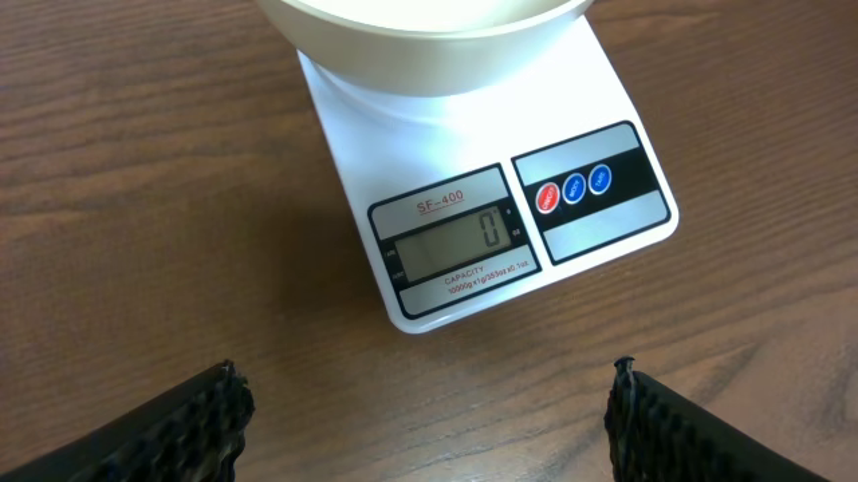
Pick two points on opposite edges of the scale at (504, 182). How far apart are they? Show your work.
Physical size ≈ 15.1 cm
Opposite edges: (347, 198), (627, 96)
Size in the image = √((627 − 347)² + (198 − 96)²) = 298 px
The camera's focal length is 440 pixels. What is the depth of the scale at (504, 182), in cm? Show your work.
Depth = focal length × physical size / size in the image = 440 × 15.1 / 298 = 22.3 cm
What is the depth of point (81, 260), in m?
0.21
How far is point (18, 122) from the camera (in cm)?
22.2
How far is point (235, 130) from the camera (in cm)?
22.7
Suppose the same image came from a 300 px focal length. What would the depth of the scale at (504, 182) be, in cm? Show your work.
Depth = focal length × physical size / size in the image = 300 × 15.1 / 298 = 15.2 cm
